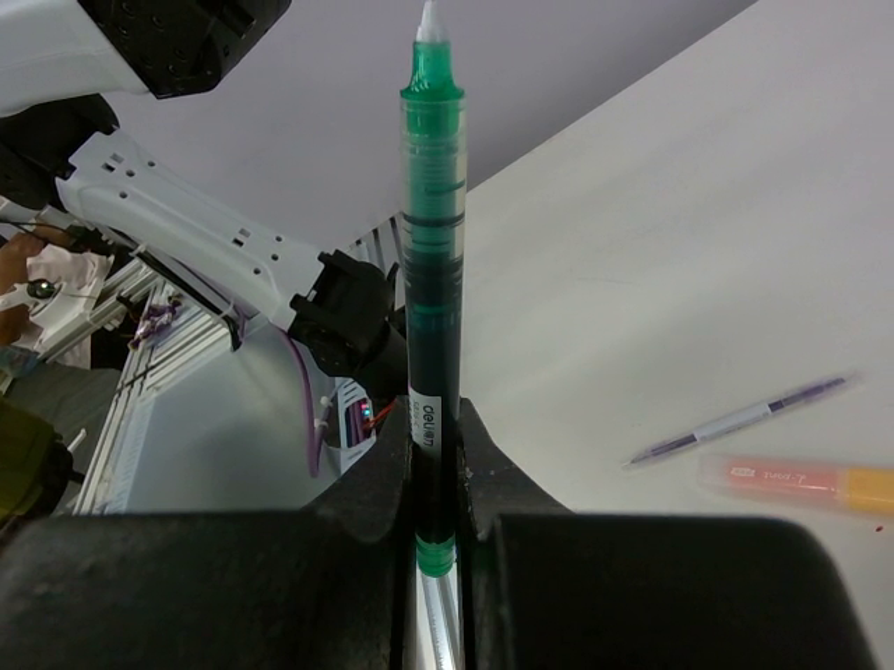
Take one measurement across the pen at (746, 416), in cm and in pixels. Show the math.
Actual size ≈ 14.0 cm
Edge pixels: (629, 460), (845, 381)
Apparent size = sqrt((845 - 629)^2 + (460 - 381)^2) = 230 px
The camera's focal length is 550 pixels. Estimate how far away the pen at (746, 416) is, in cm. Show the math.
Distance = focal length * actual size / apparent size = 550 * 14.0 / 230 = 33.5 cm
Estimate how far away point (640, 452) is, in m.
0.375
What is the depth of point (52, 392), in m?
3.429
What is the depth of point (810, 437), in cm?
32.5
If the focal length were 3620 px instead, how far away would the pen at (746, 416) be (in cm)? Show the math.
Distance = focal length * actual size / apparent size = 3620 * 14.0 / 230 = 220.3 cm
